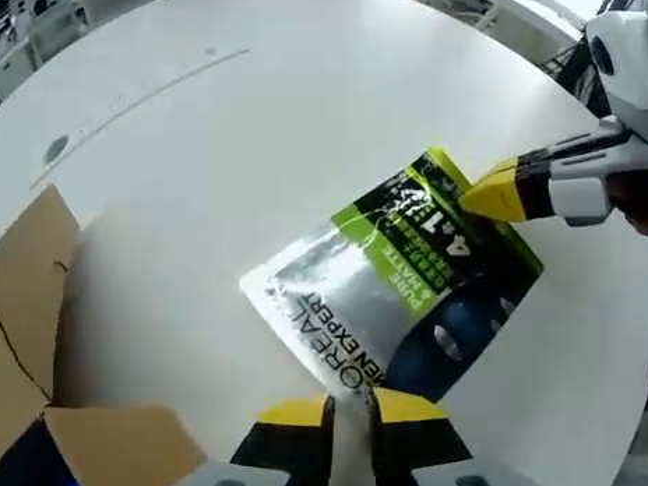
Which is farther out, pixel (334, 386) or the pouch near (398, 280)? The pouch near (398, 280)
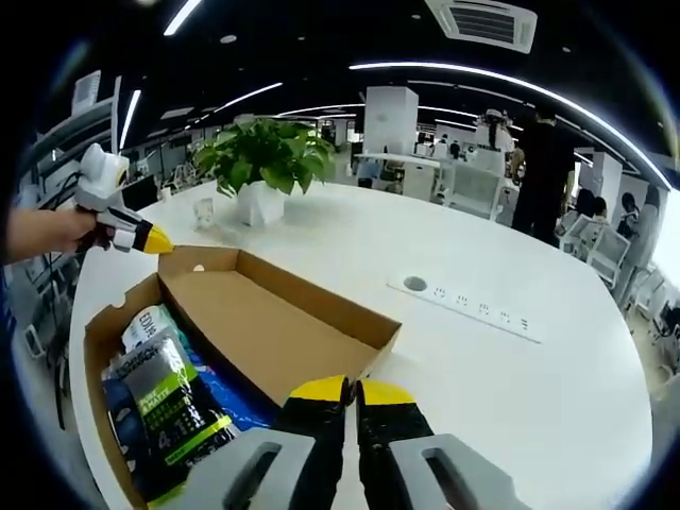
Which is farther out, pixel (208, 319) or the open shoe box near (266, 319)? The open shoe box near (266, 319)
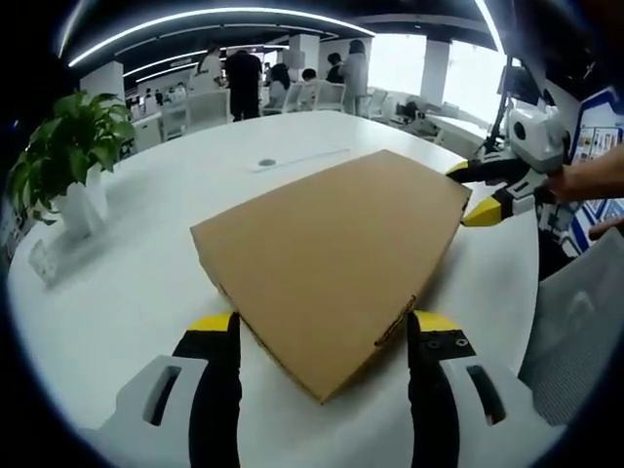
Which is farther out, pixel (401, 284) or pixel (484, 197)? Pixel (484, 197)
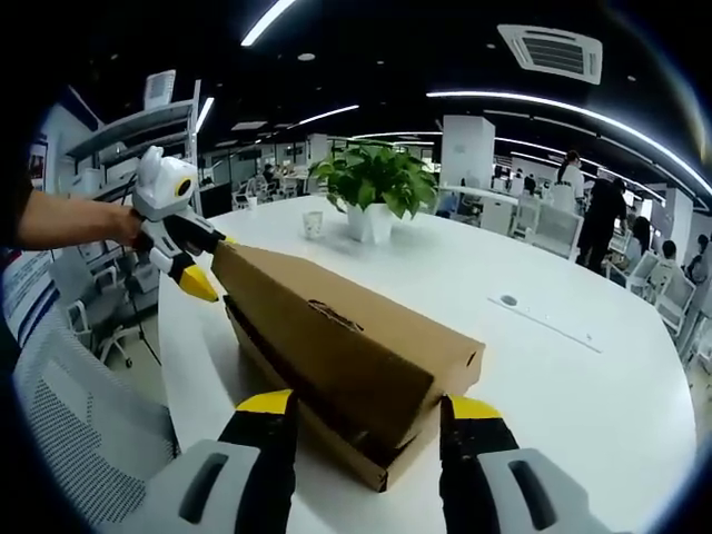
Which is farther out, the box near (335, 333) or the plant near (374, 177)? The plant
